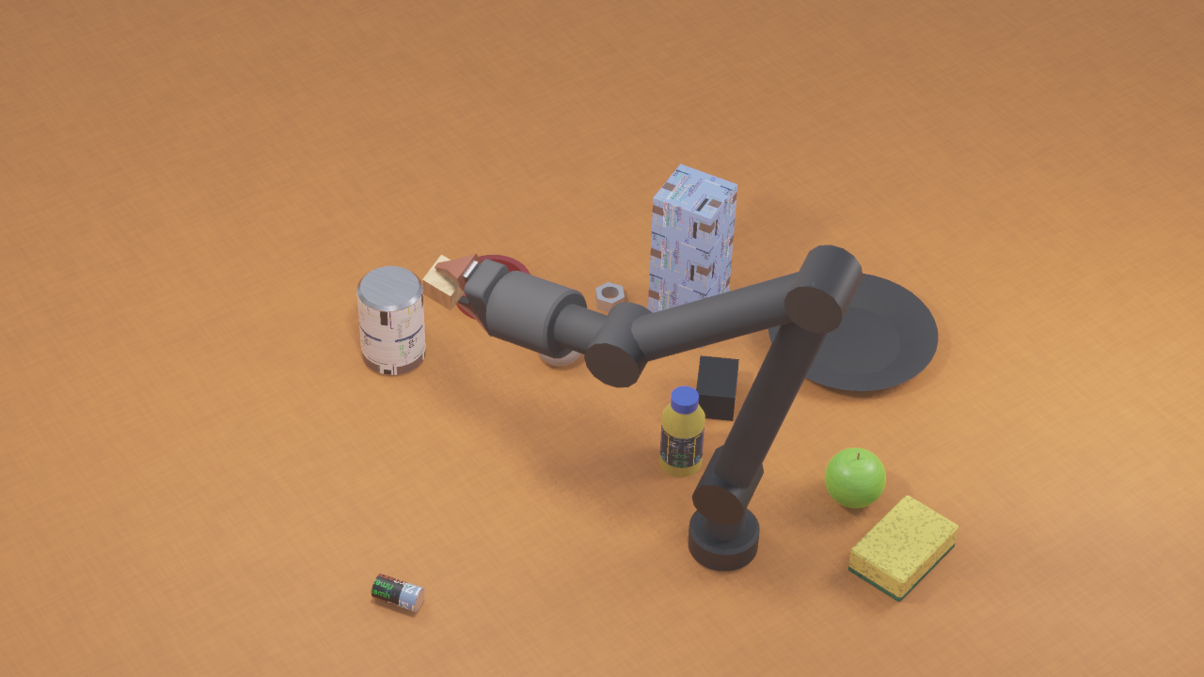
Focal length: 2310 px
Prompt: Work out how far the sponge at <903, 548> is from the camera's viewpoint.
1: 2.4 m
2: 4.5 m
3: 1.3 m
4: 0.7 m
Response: 1: 2.4 m

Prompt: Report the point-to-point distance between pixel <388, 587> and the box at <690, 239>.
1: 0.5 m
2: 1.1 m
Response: 1: 0.5 m

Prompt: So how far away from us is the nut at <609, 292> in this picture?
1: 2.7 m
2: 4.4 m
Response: 1: 2.7 m

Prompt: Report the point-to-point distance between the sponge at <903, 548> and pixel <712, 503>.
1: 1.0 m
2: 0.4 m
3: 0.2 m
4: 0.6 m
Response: 3: 0.2 m

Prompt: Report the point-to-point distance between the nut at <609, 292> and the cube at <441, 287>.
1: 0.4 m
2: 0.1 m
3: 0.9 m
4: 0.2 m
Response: 1: 0.4 m

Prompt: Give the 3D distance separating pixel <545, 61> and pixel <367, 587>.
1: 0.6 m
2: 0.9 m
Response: 2: 0.9 m

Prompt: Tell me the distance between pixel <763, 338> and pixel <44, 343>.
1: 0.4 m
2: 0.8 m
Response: 2: 0.8 m

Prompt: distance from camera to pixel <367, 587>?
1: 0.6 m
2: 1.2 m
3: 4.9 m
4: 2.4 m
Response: 4: 2.4 m

